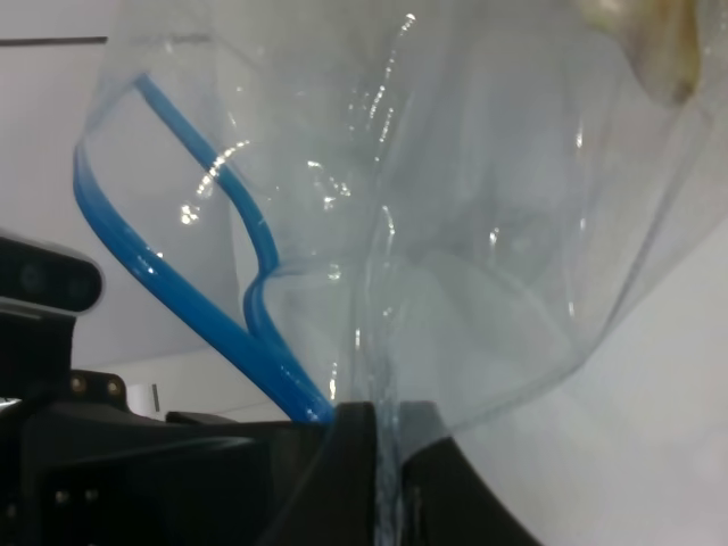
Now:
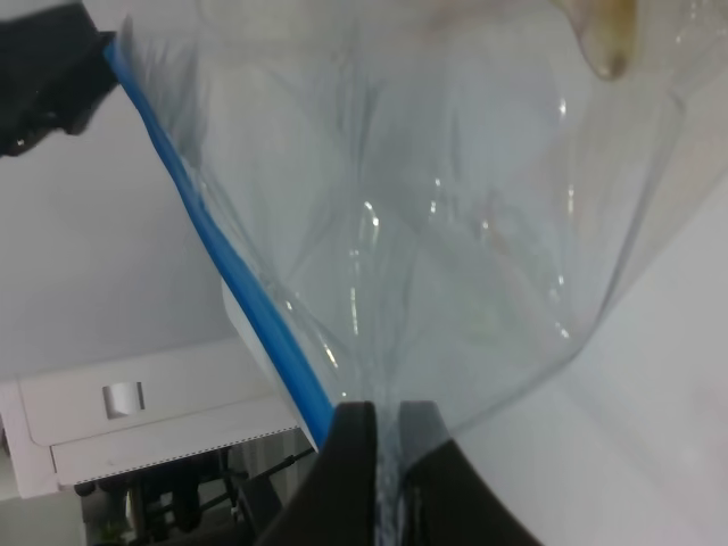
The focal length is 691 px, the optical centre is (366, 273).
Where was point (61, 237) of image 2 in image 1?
[80, 239]
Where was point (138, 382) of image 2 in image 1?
[153, 384]
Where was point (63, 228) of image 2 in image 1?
[81, 230]
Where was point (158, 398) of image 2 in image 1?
[173, 400]
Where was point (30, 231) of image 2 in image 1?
[49, 233]
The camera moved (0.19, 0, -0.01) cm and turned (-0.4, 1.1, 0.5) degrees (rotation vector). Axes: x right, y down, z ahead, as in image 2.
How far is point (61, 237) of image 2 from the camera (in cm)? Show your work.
Match in image 1: (80, 239)
Lens distortion: small
With the camera's turn undone = (80, 239) rotated by (0.4, -1.1, -0.5) degrees = (64, 236)
Shift in x = 64 − 61 = 3 px, too small to triangulate
Estimated depth ≈ 77.6 cm
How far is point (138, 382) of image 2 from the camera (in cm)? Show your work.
Match in image 1: (153, 384)
Lens distortion: small
With the camera's turn undone = (153, 384) rotated by (0.4, -1.1, -0.5) degrees = (140, 382)
Shift in x = 140 − 138 = 2 px, too small to triangulate
Estimated depth ≈ 106.6 cm
